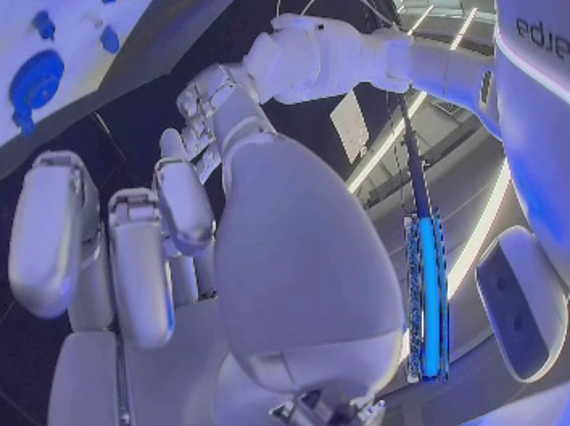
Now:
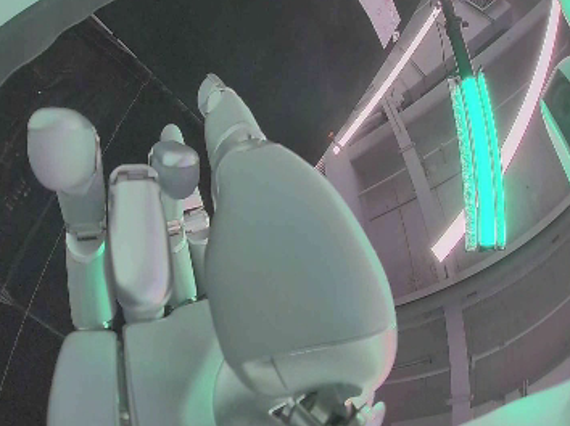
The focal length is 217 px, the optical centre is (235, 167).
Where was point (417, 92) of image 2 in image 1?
[384, 191]
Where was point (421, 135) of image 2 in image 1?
[385, 235]
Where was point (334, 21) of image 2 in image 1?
[305, 137]
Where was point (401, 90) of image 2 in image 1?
[369, 189]
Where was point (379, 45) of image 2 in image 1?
[347, 161]
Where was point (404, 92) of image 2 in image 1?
[372, 190]
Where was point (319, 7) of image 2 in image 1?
[292, 122]
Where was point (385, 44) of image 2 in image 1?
[353, 159]
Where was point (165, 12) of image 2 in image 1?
[145, 103]
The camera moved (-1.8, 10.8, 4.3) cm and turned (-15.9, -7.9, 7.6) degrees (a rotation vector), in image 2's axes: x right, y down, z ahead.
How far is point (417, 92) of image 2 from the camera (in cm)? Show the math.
In image 1: (384, 191)
Lens distortion: too large to triangulate
Estimated depth ≈ 232.9 cm
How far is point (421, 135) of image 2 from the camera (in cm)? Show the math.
In image 1: (385, 235)
Lens distortion: too large to triangulate
Estimated depth ≈ 217.8 cm
